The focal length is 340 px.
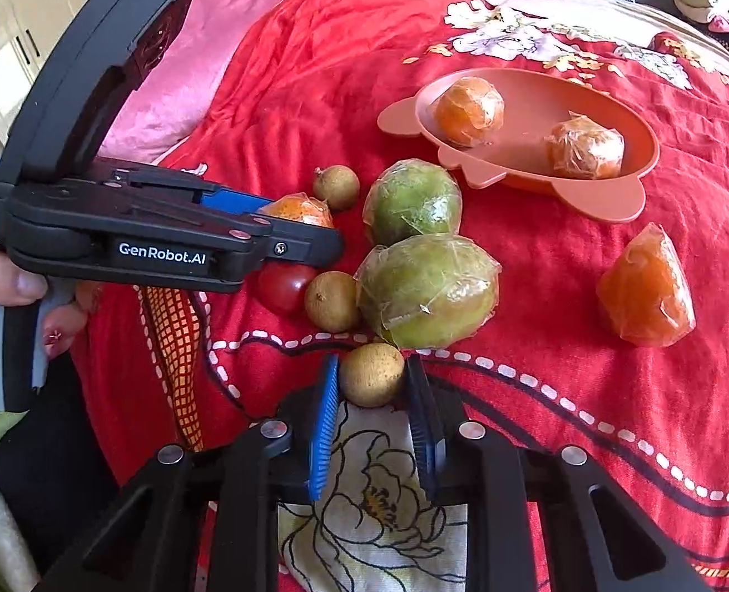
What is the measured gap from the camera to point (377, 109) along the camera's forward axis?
21.9cm

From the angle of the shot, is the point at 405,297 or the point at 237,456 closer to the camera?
the point at 237,456

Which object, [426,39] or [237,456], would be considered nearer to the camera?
[237,456]

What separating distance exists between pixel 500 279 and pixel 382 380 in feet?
0.216

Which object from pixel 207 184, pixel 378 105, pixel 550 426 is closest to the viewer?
pixel 550 426

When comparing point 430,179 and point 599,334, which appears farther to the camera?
point 430,179

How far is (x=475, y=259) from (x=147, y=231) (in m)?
0.104

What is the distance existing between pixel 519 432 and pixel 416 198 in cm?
9.7

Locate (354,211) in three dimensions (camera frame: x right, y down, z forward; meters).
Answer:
(-0.005, -0.044, 0.175)

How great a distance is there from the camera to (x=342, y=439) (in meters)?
0.111

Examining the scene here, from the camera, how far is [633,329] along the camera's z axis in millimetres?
88

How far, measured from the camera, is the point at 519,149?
0.173 metres

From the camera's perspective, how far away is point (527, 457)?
69 mm

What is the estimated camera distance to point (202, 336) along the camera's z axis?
0.146 metres

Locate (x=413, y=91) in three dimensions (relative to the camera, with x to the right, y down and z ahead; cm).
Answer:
(3.6, -15.1, 21.9)

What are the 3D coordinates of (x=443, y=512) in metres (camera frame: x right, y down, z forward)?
(0.023, 0.065, 0.085)

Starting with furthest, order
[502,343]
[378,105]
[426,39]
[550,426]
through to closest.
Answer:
1. [426,39]
2. [378,105]
3. [502,343]
4. [550,426]

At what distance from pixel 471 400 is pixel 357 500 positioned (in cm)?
5.2

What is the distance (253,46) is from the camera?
11.67 inches

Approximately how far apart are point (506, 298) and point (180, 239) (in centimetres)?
11.8

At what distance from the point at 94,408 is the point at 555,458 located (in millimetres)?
243

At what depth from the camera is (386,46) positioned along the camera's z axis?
0.330 meters

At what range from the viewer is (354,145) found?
20.7 cm
